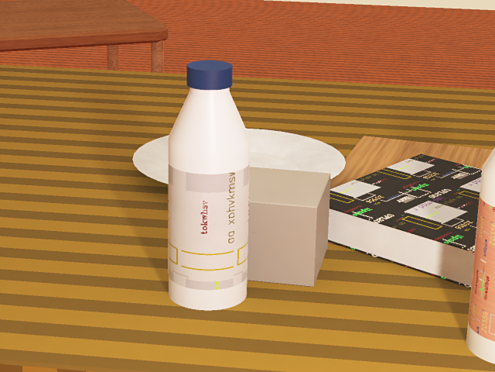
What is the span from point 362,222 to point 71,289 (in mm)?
226

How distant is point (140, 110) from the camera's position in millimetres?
1260

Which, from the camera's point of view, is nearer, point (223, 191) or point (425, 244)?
point (223, 191)

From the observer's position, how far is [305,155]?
1.081m

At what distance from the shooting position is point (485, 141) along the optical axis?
1175 mm

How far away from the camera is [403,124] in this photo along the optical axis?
48.37 inches

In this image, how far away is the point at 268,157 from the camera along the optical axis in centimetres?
109.0

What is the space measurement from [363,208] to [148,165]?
23.0 cm

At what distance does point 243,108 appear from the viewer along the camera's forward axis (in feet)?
4.191

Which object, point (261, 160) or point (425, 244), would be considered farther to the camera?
point (261, 160)

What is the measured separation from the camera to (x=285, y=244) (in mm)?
818

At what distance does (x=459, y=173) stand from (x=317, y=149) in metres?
0.160

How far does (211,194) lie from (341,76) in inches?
129.95

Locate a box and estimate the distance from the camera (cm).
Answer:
[287, 225], 81.3 cm

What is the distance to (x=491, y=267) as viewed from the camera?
0.705 m

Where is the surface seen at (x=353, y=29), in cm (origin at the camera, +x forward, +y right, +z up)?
(480.5, 44.3, 65.3)

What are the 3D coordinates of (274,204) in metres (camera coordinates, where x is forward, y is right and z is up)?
(0.810, 0.019, -0.013)

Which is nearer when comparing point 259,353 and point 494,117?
point 259,353
